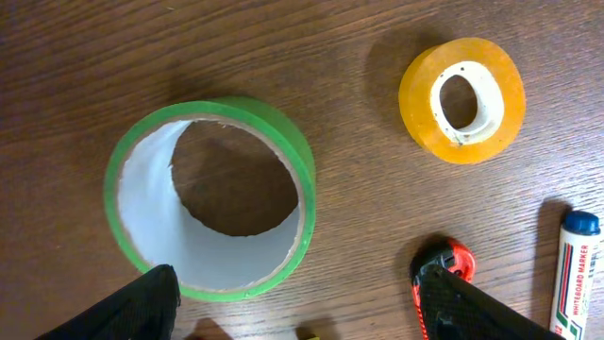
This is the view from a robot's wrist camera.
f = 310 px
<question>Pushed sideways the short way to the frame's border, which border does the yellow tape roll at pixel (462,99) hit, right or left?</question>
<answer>right</answer>
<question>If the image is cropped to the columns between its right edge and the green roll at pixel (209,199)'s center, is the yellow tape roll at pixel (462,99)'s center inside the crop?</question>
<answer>yes</answer>
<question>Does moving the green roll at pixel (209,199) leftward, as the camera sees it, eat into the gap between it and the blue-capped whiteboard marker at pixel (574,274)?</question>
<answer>no</answer>
